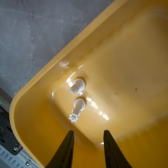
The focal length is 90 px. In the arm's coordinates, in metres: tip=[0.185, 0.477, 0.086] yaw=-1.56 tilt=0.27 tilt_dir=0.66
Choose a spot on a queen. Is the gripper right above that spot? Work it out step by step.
Queen: at (78, 107)
Spot straight below the gripper: (94, 103)
Offset right in the image ≈ -0.021 m
Offset up in the image ≈ 0.001 m
Image right, in the arm's axes = (cos(yaw), sin(yaw)) = (cos(-1.56), sin(-1.56)) = (0.011, -1.000)
Image up, in the arm's axes = (-sin(yaw), cos(yaw)) = (1.000, 0.011)
Move = offset right × image right + offset up × image up = -0.021 × (0.011, -1.000) + 0.001 × (1.000, 0.011) = (0.001, 0.021) m
New position = tip + move = (0.185, 0.477) + (0.001, 0.021) = (0.186, 0.498) m
Length of the move = √(0.001² + 0.021²) = 0.021 m
Lined up (within 0.02 m)? 0.021 ≥ 0.02, so no
